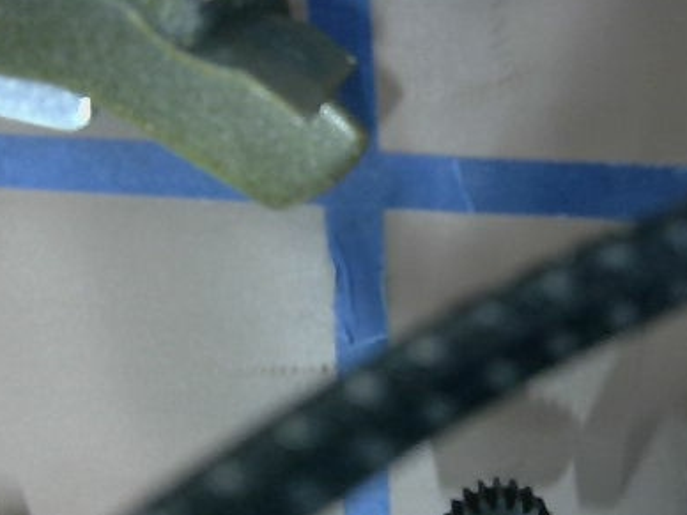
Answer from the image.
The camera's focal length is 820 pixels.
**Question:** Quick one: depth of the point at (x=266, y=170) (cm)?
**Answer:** I'd say 12.0cm.

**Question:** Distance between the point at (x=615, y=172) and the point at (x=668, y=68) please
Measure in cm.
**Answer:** About 1.8cm.

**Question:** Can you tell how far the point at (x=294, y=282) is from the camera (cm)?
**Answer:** Looks like 15.1cm.

